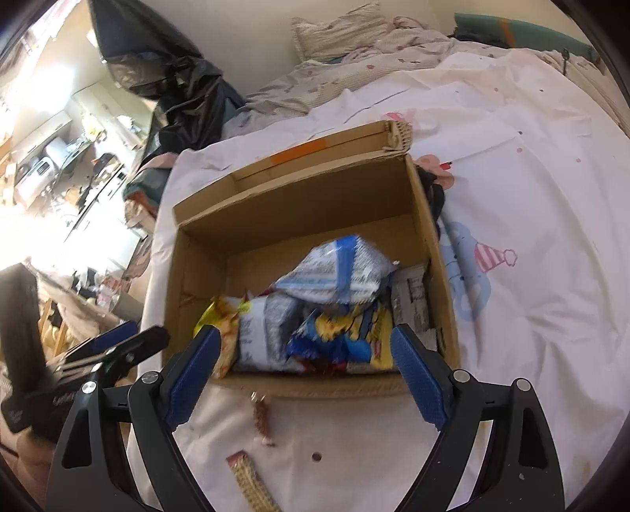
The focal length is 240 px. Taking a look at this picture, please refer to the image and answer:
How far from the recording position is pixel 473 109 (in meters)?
0.323

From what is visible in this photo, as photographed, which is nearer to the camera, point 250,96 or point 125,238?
point 250,96

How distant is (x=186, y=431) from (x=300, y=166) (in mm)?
455

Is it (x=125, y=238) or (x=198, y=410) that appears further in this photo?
(x=125, y=238)

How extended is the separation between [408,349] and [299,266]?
0.367 ft

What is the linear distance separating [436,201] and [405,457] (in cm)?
29.0

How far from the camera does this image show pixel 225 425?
9.65 inches

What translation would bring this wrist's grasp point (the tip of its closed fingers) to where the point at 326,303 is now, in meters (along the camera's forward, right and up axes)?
(0.045, 0.014, 0.007)

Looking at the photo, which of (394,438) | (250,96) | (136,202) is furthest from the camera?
(250,96)

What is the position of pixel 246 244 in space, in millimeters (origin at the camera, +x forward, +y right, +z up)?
(331, -82, 24)

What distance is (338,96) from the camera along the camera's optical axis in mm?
652

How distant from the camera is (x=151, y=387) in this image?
2.45 inches

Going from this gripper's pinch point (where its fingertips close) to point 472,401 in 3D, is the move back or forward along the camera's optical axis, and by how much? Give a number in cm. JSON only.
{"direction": "back", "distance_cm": 7.5}

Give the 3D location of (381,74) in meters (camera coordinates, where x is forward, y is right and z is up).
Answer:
(0.576, 0.245, 0.600)

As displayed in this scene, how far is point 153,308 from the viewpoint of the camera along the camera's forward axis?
16.46 inches

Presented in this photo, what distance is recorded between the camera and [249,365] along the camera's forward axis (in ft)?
0.782

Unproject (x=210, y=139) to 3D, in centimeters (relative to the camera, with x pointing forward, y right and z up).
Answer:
(66.3, -30.4, 39.3)

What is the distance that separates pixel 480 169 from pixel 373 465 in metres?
0.380

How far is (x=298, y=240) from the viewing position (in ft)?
1.037

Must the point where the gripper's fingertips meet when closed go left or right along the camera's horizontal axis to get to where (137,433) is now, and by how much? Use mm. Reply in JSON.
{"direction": "left", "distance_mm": 48}

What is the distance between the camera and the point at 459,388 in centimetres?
6.1

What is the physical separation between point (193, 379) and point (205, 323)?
17.5 centimetres

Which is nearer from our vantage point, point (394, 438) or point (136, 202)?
point (394, 438)

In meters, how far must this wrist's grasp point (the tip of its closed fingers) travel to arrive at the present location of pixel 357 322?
0.075

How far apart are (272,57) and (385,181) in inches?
57.10

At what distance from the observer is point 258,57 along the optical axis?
1050 mm

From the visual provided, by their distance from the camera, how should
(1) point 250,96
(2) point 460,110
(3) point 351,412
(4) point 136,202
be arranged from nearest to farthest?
(3) point 351,412 < (2) point 460,110 < (4) point 136,202 < (1) point 250,96
